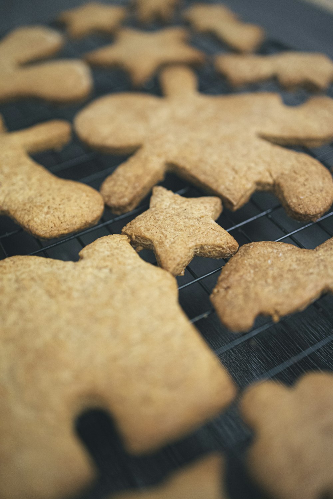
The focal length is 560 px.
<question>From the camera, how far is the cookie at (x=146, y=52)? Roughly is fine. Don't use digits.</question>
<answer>Thirty-four centimetres</answer>
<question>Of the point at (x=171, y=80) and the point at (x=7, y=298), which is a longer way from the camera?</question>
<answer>The point at (x=171, y=80)</answer>
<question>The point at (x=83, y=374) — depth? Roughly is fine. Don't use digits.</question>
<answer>Twenty-one centimetres</answer>
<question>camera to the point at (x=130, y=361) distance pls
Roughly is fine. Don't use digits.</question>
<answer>Twenty-two centimetres</answer>
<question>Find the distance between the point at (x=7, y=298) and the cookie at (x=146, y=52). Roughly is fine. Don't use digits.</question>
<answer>Eighteen centimetres</answer>
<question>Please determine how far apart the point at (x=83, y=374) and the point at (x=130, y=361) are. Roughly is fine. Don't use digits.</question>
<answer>Two centimetres</answer>
